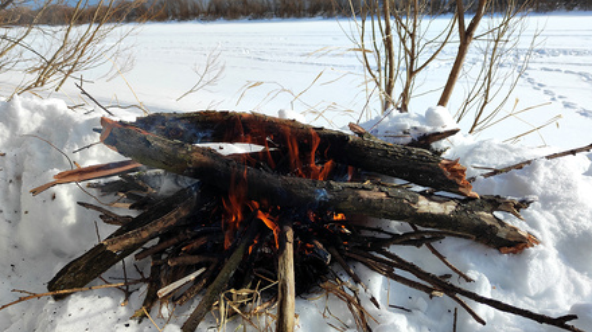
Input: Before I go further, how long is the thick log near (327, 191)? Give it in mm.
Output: Around 792mm, longest side.
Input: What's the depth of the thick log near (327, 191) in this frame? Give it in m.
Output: Roughly 0.813m from the viewpoint.
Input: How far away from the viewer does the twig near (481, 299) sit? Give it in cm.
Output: Roughly 74.0cm from the viewpoint.
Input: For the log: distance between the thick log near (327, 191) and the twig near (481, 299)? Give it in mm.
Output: The distance is about 296mm.
